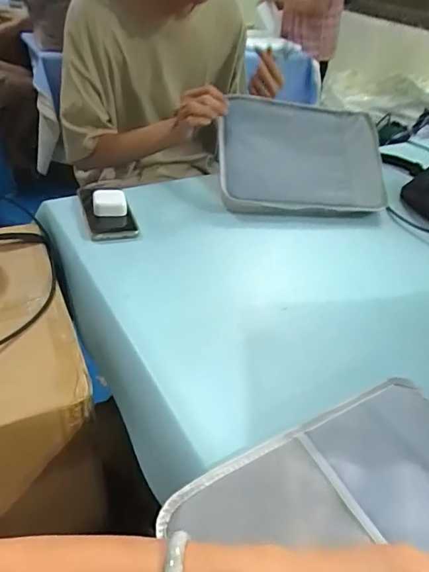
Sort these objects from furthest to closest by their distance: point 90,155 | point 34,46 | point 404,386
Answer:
point 34,46
point 90,155
point 404,386

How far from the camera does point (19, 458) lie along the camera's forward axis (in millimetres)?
491

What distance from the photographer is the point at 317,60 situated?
1.907 metres

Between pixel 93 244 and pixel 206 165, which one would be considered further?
pixel 206 165

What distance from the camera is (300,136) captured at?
81.7 cm

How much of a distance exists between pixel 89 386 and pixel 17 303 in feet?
0.587

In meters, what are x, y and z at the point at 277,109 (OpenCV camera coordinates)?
(0.113, -0.318, 0.808)

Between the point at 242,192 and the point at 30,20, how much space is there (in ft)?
3.412

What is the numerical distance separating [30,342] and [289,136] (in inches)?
22.09

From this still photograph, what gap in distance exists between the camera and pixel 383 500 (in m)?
0.387

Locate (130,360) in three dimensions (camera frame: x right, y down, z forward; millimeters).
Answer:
(-96, 85, 512)

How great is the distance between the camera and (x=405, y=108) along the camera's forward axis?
2.336m

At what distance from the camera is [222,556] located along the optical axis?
0.299m

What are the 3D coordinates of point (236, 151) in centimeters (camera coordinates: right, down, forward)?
(4.0, -24.2, 80.7)

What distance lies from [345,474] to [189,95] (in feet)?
2.221

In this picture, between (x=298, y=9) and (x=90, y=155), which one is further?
(x=298, y=9)

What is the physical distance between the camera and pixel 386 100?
2431 millimetres

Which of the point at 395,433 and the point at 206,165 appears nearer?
the point at 395,433

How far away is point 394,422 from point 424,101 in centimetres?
217.6

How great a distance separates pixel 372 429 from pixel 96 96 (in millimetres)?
858

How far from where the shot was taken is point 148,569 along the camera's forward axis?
0.966 feet

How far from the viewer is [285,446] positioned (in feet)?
1.355

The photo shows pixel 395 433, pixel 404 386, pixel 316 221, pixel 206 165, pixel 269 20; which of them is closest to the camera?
pixel 395 433
